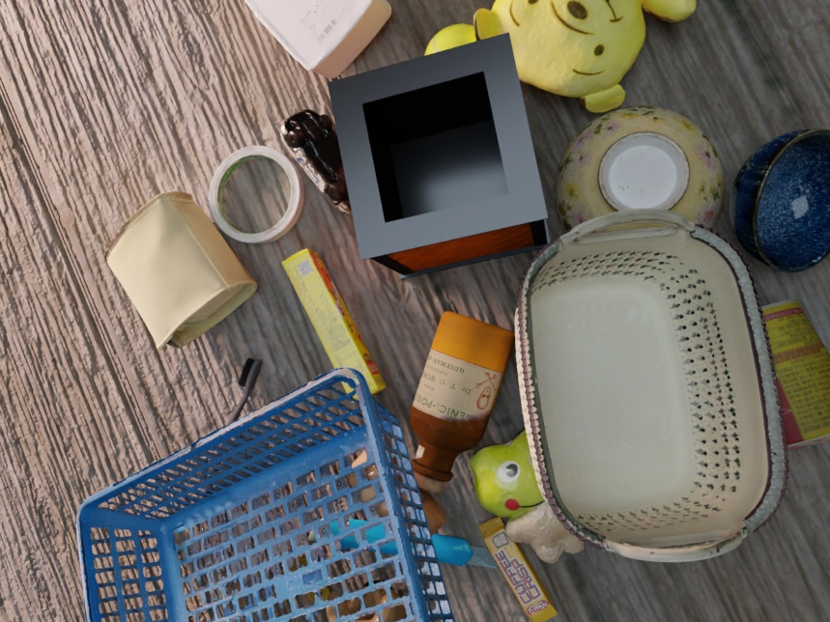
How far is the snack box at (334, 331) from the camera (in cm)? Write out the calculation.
Endpoints: (301, 249), (374, 394)
True span ≈ 15.2 cm
Span in the image = sqrt((374 - 301)^2 + (394 - 249)^2) = 162 px
Focal length ≈ 890 px
Depth = focal length * true span / span in the image = 890 * 15.2 / 162 = 83.5 cm
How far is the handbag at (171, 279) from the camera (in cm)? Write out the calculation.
Endpoints: (135, 213), (213, 326)
True span ≈ 13.2 cm
Span in the image = sqrt((213 - 135)^2 + (326 - 213)^2) = 137 px
Depth = focal length * true span / span in the image = 890 * 13.2 / 137 = 85.8 cm
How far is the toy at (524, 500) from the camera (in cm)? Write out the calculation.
Endpoints: (490, 445), (552, 562)
True span ≈ 11.6 cm
Span in the image = sqrt((552 - 490)^2 + (562 - 445)^2) = 132 px
Depth = focal length * true span / span in the image = 890 * 11.6 / 132 = 78.2 cm
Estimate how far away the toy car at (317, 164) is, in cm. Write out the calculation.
Endpoints: (299, 111), (345, 212)
True span ≈ 10.5 cm
Span in the image = sqrt((345 - 299)^2 + (212 - 111)^2) = 111 px
Depth = focal length * true span / span in the image = 890 * 10.5 / 111 = 84.2 cm
